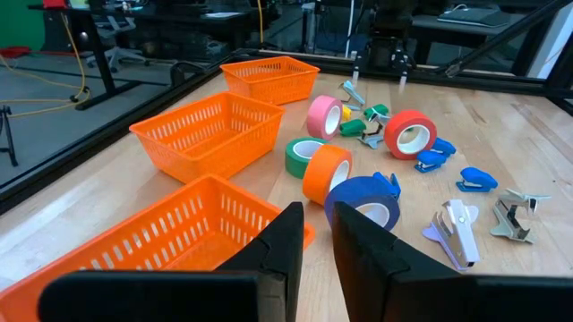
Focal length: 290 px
> Towing the pink tape roll seen at (325, 111) and the blue tape roll seen at (363, 191) away from the lens together, is the blue tape roll seen at (363, 191) the trailing one?
yes
> If the photo were read like a map with north at the top, which of the blue tape roll seen at (363, 191) or the pink tape roll seen at (325, 111) would be further south?
the blue tape roll
> Sorting by position in the frame with the highest in the image listed first, which of the blue tape roll seen at (363, 191) or the pink tape roll seen at (325, 111) comes first?
the pink tape roll
> In the camera view, which side of the blue tape roll seen at (363, 191), right or left, faces away from the gripper?
right
> Is `depth(the pink tape roll seen at (325, 111)) - depth(the blue tape roll seen at (363, 191))` negative or positive?
positive
